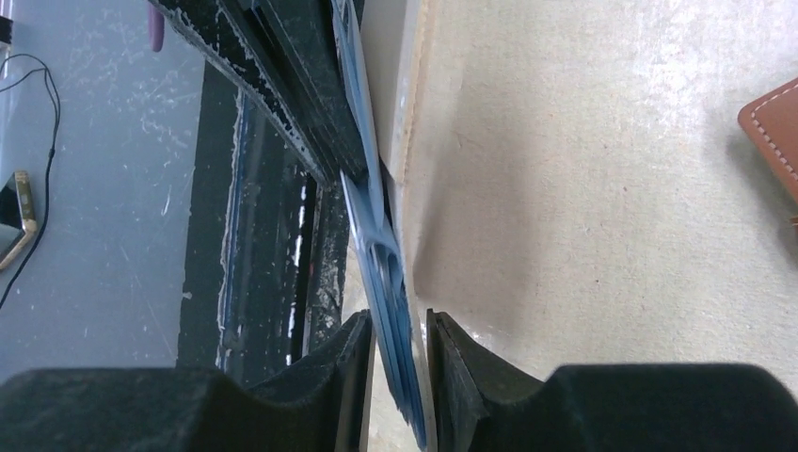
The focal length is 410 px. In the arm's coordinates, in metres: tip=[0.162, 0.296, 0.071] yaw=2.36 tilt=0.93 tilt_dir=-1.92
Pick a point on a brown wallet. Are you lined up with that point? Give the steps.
Brown wallet: at (769, 115)
Where the gripper would land if it went straight down: (464, 284)
Offset right in the image ≈ 0.113 m
Offset up in the image ≈ 0.064 m
Image right, in the arm's axes = (cos(yaw), sin(yaw)) = (cos(2.36), sin(2.36)) = (-0.710, 0.704)
Image up, in the arm's axes = (-sin(yaw), cos(yaw)) = (-0.704, -0.710)
Move = offset right × image right + offset up × image up = 0.113 × (-0.710, 0.704) + 0.064 × (-0.704, -0.710) = (-0.125, 0.034) m
Target = tip + move = (0.162, 0.296) + (-0.125, 0.034) = (0.037, 0.330) m
Length of the move = √((-0.125)² + 0.034²) = 0.130 m
Lined up (within 0.02 m)? 0.130 ≥ 0.02, so no
